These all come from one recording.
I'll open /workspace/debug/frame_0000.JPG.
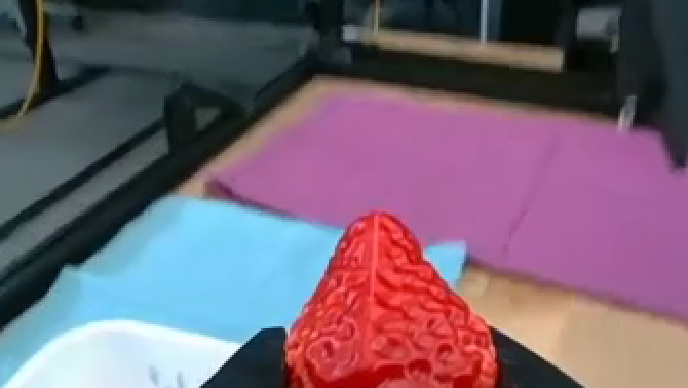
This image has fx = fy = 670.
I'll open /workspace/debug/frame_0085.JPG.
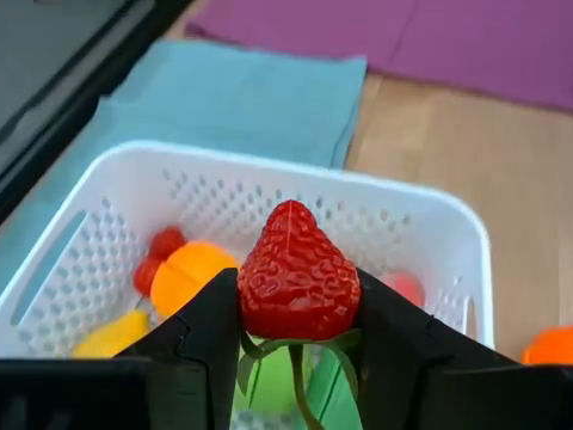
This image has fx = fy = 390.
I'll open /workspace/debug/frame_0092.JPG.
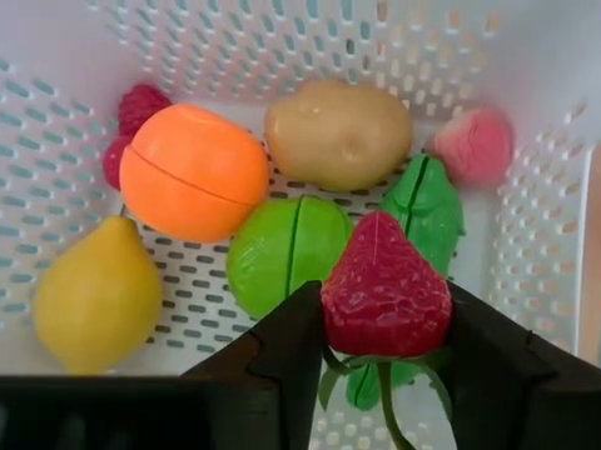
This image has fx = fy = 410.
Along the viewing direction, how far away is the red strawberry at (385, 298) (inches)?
3.1 inches
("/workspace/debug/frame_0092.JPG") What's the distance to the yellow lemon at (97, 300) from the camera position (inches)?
5.7 inches
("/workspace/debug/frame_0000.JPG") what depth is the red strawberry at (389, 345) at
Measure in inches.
3.3 inches
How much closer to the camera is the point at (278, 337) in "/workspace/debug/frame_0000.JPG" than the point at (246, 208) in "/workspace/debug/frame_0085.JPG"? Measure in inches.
4.9 inches
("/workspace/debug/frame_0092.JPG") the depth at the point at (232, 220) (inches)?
5.8 inches
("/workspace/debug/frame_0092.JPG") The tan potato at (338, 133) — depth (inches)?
5.8 inches
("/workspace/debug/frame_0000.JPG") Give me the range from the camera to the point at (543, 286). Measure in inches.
16.0 inches
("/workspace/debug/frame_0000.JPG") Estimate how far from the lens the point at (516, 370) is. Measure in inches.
3.4 inches
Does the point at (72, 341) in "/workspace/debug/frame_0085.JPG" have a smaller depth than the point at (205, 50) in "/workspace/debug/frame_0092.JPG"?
no
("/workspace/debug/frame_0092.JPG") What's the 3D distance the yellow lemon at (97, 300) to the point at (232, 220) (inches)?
2.1 inches
